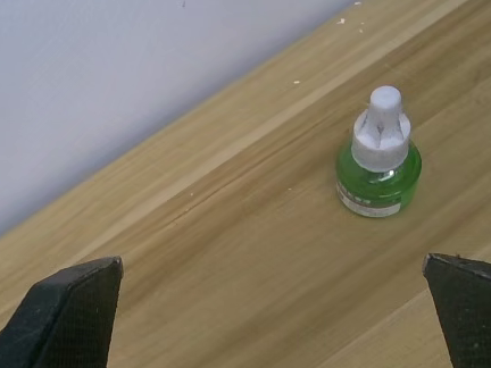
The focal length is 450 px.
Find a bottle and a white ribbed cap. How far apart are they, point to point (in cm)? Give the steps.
Bottle: pixel (380, 162), depth ≈ 24.1 cm
White ribbed cap: pixel (382, 128), depth ≈ 22.7 cm
Gap across the image ≈ 1.5 cm
Depth gap = 24.1 - 22.7 = 1.4 cm
Distance = sqrt(gap across the image^2 + depth gap^2) = sqrt(1.5^2 + 1.4^2) = 2.1 cm
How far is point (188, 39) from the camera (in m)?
0.348
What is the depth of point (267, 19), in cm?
37.5
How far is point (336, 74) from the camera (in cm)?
32.3
